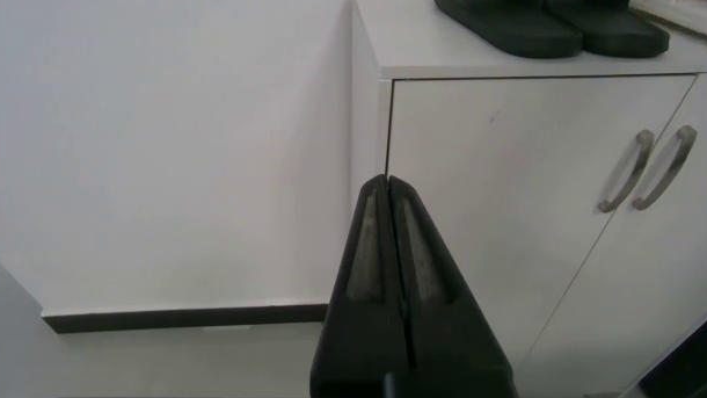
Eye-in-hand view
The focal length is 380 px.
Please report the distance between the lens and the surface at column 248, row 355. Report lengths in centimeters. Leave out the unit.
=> 71.3
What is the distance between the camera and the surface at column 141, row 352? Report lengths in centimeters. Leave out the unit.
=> 71.6
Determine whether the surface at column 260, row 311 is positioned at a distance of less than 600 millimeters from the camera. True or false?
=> false
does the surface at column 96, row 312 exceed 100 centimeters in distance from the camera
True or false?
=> false
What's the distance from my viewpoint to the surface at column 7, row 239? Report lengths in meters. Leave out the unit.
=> 0.590
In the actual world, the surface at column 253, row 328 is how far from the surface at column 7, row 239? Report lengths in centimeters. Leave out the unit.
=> 42.3
